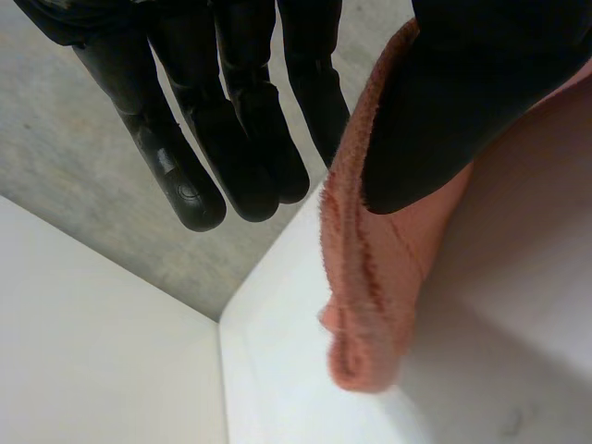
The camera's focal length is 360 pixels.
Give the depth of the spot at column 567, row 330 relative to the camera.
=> 21.1cm.
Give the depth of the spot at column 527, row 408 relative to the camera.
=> 20.4cm.
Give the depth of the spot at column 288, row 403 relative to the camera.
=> 39.5cm.
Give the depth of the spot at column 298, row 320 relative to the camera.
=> 48.5cm.
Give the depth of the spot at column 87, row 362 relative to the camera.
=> 43.3cm.
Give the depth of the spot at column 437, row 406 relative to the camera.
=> 24.6cm.
